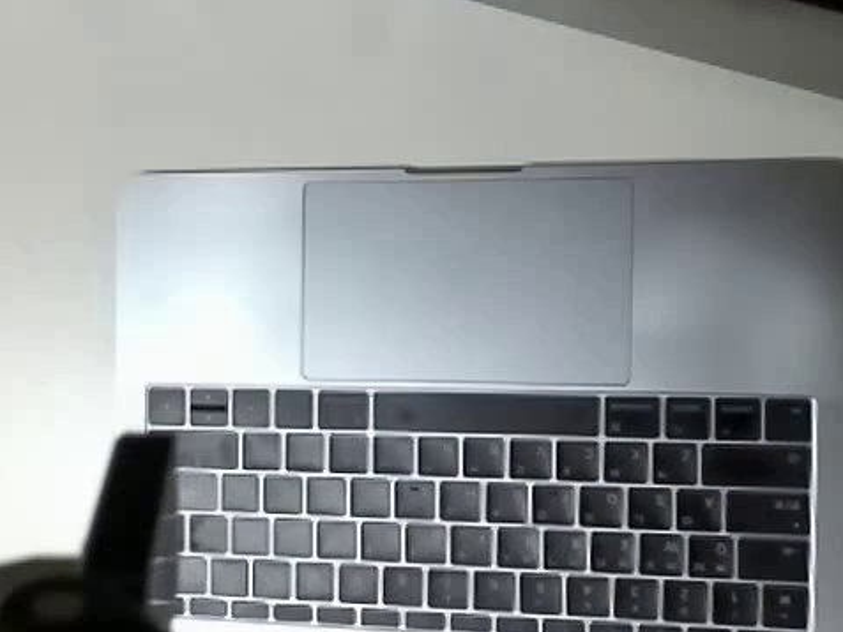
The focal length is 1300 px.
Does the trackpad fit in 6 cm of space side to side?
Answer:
no
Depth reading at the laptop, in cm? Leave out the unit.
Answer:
54.0
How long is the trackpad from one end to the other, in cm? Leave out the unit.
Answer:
13.6
